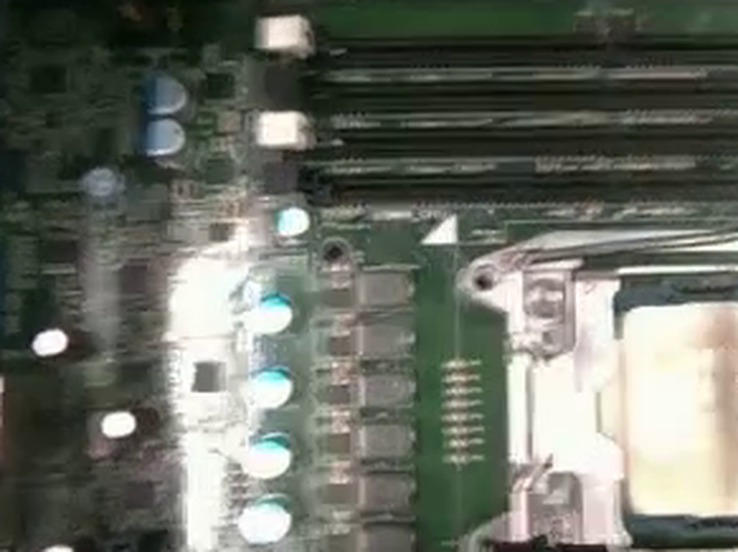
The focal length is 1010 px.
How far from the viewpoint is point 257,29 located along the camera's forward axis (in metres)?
0.211

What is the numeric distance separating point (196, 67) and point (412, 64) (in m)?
0.048

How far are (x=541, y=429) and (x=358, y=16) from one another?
0.326 feet

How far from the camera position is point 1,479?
21.2 cm

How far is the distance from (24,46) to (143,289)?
0.062 m

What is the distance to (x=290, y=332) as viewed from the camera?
0.221m

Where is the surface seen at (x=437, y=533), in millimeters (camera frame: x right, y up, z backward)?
(15, -54, -216)

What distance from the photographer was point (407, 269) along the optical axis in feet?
0.715

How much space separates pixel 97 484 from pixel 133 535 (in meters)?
0.013

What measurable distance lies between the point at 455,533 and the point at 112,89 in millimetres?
123

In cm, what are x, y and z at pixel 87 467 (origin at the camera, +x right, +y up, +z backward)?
(-5.8, -4.0, -22.3)

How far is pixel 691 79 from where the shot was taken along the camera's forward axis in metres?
0.216

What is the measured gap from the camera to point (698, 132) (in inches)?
8.48

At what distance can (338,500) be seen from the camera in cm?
21.7

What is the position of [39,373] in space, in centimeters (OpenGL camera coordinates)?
(-6.7, -1.9, -21.6)

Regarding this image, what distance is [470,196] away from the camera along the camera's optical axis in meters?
0.220

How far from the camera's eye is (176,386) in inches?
8.77

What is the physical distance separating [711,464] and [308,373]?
0.285 feet
